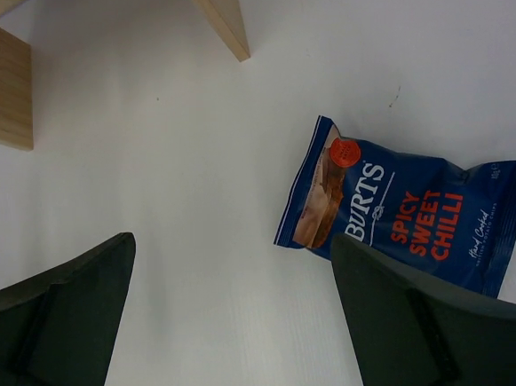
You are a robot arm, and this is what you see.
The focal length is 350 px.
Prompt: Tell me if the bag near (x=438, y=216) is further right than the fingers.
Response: yes

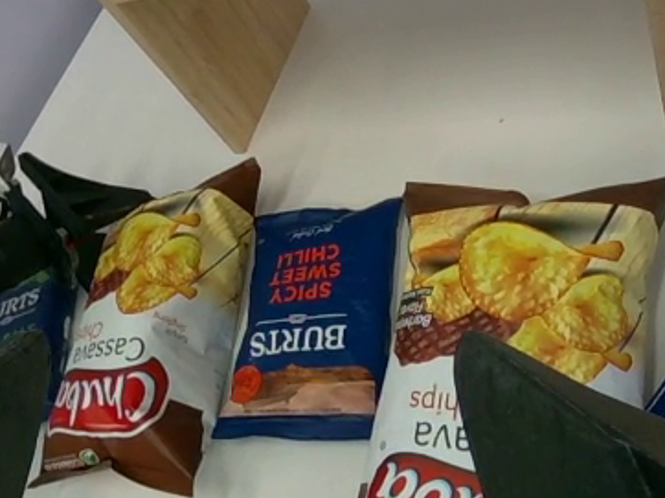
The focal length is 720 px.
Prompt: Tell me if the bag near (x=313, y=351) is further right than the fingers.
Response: yes

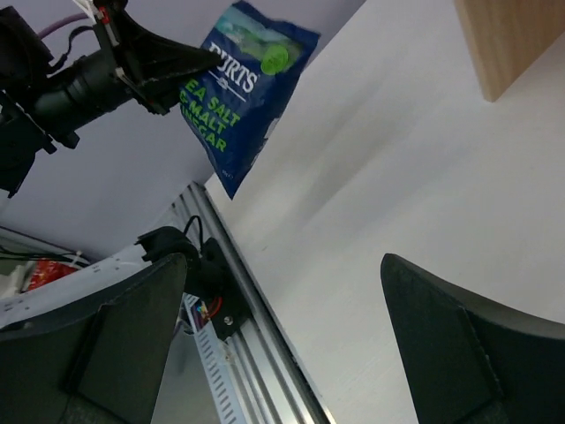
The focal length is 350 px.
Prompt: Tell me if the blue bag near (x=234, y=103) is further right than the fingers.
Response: no

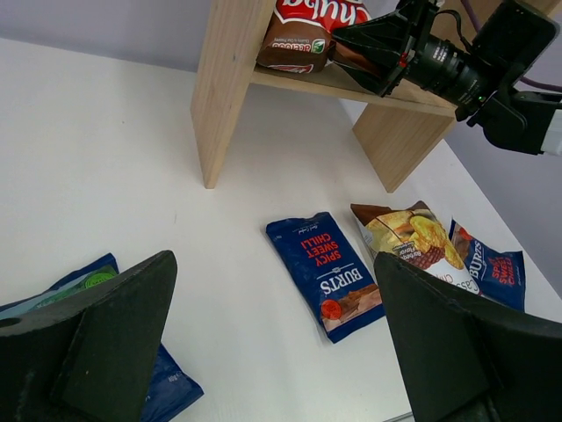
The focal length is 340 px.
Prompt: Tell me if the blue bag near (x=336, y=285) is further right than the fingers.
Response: yes

